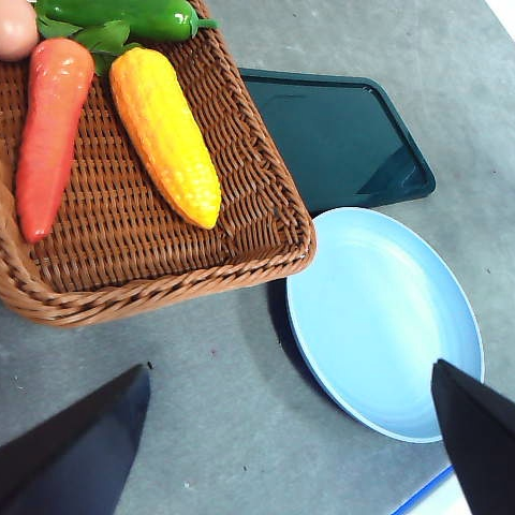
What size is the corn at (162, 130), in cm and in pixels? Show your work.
True size ≈ 13.3 cm
Edges: (129, 50), (203, 227)
Apparent size = sqrt((203 - 129)^2 + (227 - 50)^2) = 192 px
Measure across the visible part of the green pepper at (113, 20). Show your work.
True size ≈ 11.2 cm
Edges: (58, 20), (214, 20)
Apparent size = 214 - 58 = 156 px
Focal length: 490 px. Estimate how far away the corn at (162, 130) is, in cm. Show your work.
Depth = focal length * true size / apparent size = 490 * 13.3 / 192 = 33.9 cm
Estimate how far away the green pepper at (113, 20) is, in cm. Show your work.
Depth = focal length * true size / apparent size = 490 * 11.2 / 156 = 35.2 cm
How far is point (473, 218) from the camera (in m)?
0.588
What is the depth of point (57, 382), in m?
0.272
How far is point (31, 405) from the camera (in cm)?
26.1
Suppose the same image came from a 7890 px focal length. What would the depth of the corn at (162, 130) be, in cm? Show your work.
Depth = focal length * true size / apparent size = 7890 * 13.3 / 192 = 546.5 cm
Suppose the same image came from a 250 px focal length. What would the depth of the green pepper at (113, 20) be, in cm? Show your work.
Depth = focal length * true size / apparent size = 250 * 11.2 / 156 = 17.9 cm
